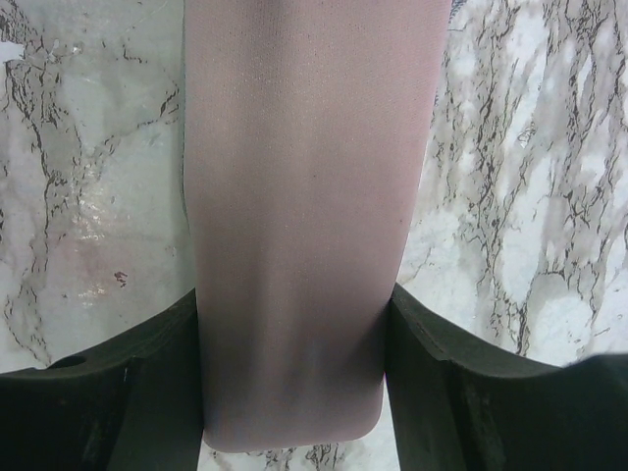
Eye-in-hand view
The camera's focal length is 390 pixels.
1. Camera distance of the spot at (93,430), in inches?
roughly 2.4 in
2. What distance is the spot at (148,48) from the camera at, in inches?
roughly 5.1 in
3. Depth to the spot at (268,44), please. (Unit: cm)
roughly 8.7 cm
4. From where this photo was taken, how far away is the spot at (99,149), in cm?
roughly 13.5 cm
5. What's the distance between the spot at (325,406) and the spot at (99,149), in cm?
roughly 11.7 cm
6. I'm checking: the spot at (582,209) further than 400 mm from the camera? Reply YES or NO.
NO
